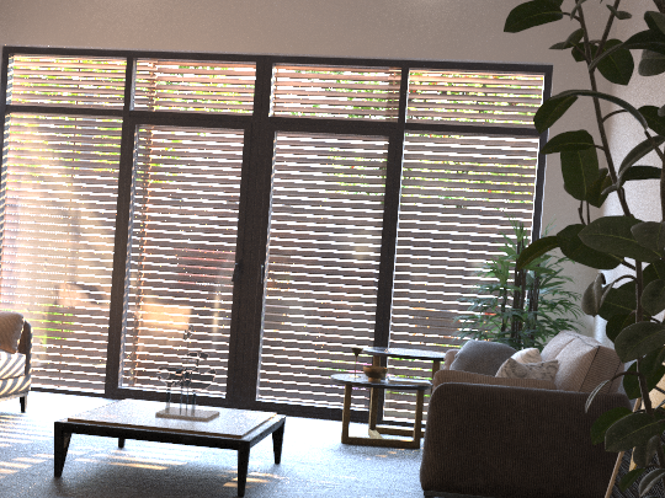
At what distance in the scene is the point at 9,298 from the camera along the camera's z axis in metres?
9.22

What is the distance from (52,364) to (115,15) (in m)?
2.98

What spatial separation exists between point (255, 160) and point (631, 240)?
6.84 metres

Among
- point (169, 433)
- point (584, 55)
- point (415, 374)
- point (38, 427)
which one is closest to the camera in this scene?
point (584, 55)

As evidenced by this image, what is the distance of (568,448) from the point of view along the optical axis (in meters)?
5.13

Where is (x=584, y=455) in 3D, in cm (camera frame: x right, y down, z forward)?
(117, 97, 512)

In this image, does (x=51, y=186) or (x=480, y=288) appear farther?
(x=51, y=186)

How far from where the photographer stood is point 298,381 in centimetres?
888

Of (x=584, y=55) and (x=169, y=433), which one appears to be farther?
(x=169, y=433)

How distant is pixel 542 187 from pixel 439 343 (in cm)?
147

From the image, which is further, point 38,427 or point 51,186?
point 51,186

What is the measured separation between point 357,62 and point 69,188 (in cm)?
264

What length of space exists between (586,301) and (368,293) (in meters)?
6.42

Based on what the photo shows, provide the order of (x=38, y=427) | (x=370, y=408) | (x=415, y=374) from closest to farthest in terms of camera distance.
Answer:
1. (x=38, y=427)
2. (x=370, y=408)
3. (x=415, y=374)

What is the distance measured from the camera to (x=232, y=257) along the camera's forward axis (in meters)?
8.99

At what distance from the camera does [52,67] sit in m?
9.25

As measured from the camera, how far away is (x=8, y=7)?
29.9ft

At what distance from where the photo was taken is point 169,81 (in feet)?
29.9

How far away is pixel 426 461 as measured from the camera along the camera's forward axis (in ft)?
17.2

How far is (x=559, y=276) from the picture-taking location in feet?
26.0

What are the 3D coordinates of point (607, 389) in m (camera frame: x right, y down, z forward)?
(1.31, 0.67, 5.24)

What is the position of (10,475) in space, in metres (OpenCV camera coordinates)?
(-1.67, 1.18, 5.54)

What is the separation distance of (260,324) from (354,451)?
195 centimetres
